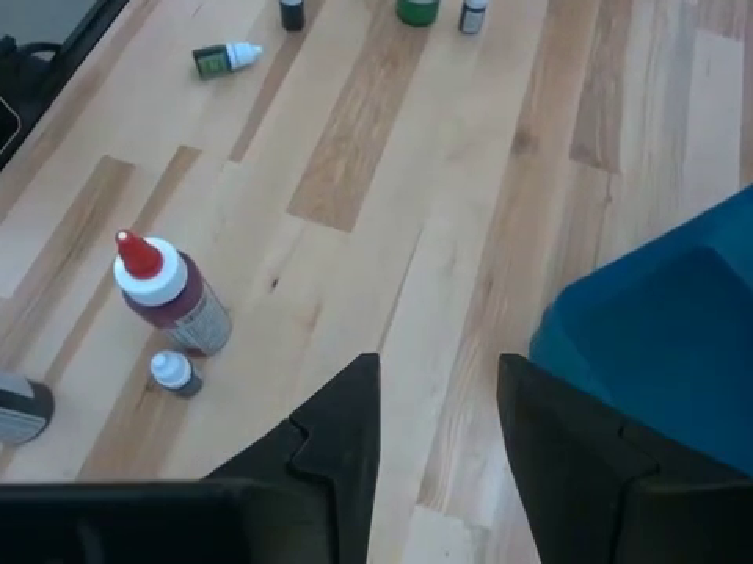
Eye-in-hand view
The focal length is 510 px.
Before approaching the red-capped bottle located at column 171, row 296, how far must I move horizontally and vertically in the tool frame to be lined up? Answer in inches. It's 4.2 in to the left and 1.1 in down in the gripper's frame.
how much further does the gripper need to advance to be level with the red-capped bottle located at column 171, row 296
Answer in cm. Around 11.2 cm forward.
